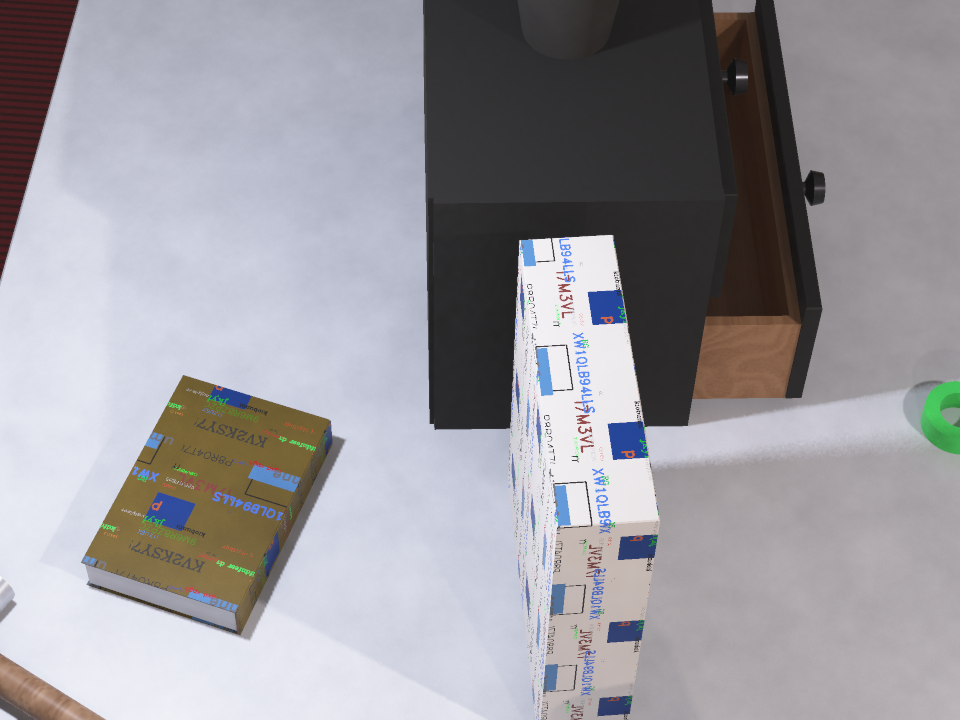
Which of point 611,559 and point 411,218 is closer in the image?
point 611,559

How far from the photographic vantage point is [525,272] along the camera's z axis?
1.313m

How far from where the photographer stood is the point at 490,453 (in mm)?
1566

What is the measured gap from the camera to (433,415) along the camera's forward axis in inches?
61.90

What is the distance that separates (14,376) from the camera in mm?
1601

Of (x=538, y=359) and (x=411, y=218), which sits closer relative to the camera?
(x=538, y=359)

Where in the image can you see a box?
(579,480)

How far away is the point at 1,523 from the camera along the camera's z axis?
1.523 m

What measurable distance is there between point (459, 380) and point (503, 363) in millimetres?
37

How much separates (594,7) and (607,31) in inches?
1.69

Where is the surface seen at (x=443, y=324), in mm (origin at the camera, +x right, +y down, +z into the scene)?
(-25, -25, 1475)

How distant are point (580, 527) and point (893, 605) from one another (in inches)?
15.00

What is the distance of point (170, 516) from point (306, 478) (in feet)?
0.334

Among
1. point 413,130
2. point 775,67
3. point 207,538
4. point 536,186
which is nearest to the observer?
point 536,186

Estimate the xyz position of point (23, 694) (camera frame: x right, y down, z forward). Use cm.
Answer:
(-30.6, 22.4, 141.5)

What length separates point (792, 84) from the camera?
5.894 feet

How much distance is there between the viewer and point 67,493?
1.539 m

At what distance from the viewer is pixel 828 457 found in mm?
1569
